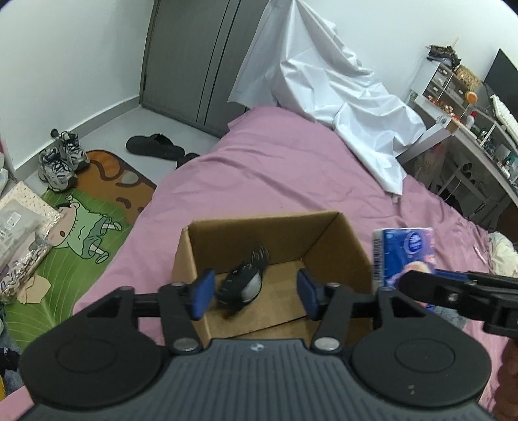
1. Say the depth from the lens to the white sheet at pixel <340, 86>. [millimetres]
683 millimetres
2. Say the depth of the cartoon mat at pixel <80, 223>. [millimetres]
682 millimetres
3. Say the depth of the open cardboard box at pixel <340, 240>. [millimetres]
234 millimetres
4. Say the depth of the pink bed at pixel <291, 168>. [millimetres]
425 millimetres
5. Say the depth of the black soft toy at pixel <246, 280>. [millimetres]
210 millimetres
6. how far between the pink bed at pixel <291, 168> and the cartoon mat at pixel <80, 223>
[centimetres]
73.4 centimetres
